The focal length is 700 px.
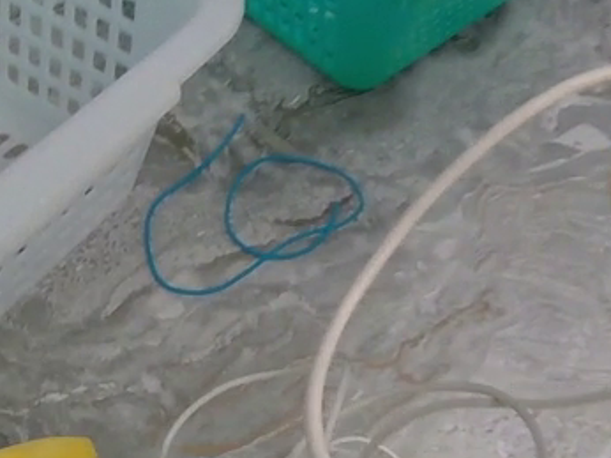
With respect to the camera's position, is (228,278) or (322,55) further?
(322,55)

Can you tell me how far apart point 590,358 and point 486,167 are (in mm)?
109

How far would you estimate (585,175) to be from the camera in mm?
349

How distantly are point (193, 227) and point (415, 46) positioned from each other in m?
0.144

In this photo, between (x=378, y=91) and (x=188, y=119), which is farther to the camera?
(x=378, y=91)

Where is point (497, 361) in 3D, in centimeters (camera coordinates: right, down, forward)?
(7.9, 5.5, 27.9)

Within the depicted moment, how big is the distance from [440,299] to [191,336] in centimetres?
10.4

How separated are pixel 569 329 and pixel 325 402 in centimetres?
11.4

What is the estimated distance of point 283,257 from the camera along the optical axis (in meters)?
0.296

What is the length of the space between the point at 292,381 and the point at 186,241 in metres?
0.075

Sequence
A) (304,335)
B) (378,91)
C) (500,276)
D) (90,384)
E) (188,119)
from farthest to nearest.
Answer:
(378,91) > (188,119) > (500,276) > (304,335) > (90,384)

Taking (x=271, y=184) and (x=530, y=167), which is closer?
(x=271, y=184)

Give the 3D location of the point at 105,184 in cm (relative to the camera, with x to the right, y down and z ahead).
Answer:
(-7.1, -1.6, 25.9)

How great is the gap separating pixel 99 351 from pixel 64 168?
0.346ft

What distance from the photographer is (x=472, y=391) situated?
0.269 m

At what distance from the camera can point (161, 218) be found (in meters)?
0.302

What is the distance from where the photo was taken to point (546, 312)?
297 mm

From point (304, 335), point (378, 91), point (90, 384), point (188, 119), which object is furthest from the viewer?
point (378, 91)

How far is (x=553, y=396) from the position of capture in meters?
0.273

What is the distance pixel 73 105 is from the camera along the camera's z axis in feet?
0.992

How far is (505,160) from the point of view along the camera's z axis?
0.349 metres

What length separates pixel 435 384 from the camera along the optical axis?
10.59 inches

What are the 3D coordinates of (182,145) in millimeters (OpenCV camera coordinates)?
(-55, -38, 327)
